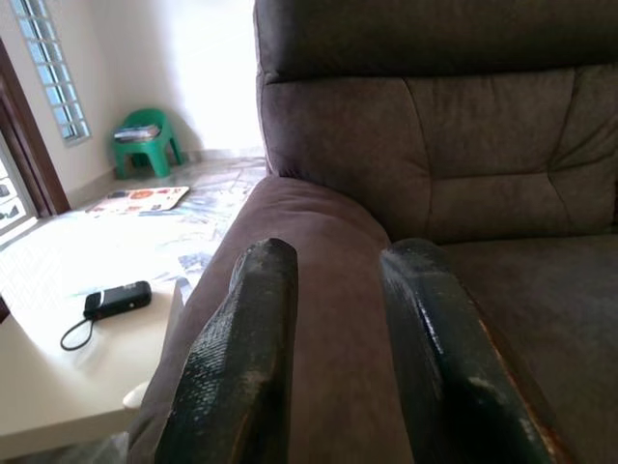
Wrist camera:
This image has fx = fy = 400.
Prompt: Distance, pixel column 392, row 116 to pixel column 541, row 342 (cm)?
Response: 43.6

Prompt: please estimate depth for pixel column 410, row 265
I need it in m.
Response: 0.079

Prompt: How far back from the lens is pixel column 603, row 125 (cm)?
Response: 73.7

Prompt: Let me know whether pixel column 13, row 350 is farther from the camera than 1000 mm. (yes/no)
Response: No.

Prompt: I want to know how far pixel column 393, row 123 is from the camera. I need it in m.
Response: 0.707

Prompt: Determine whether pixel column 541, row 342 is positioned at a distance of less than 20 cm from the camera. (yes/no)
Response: No.

